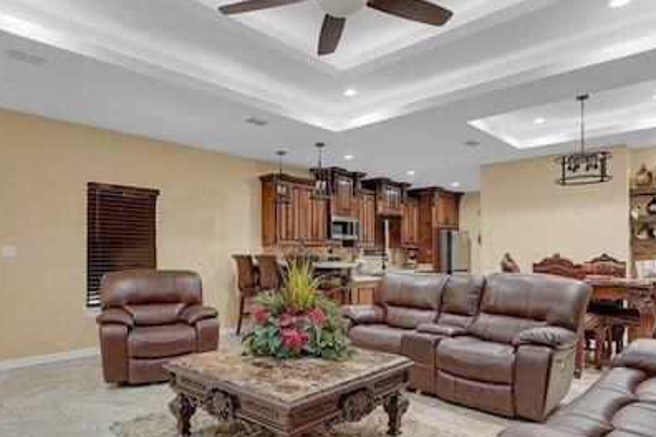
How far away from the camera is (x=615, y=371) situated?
270cm

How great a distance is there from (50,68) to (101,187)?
1966 mm

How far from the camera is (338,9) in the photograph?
2.56 m

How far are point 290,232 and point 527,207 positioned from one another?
3699 millimetres

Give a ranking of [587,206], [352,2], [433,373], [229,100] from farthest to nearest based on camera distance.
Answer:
1. [587,206]
2. [229,100]
3. [433,373]
4. [352,2]

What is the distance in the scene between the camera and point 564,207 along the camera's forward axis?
22.2ft

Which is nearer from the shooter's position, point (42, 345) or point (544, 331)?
point (544, 331)

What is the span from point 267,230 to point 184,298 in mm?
2644

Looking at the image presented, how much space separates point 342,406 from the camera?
2464 millimetres

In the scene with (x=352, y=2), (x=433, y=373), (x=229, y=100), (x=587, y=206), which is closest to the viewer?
(x=352, y=2)

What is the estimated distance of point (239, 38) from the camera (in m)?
3.74

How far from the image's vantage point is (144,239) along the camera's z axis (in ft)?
18.9

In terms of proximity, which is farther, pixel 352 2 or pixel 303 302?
pixel 303 302

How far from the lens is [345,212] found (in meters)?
8.25

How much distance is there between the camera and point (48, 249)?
4.89m

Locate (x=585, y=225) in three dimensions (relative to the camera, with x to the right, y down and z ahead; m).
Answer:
(3.61, 0.13, 6.55)

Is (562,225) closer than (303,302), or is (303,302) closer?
(303,302)

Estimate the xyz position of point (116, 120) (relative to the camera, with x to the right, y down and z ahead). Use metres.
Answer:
(-2.40, -1.10, 5.07)

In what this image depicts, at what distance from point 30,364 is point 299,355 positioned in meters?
3.44

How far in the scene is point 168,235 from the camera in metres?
6.01

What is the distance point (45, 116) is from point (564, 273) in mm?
5954

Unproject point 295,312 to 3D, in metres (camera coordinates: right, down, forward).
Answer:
(-0.23, 0.64, 3.04)

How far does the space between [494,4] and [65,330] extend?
17.3 feet
